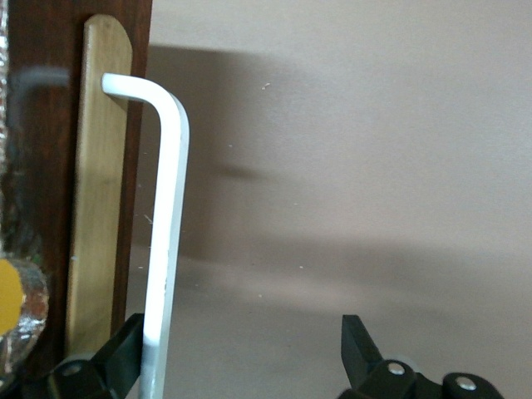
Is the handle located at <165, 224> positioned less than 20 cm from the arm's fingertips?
Yes.
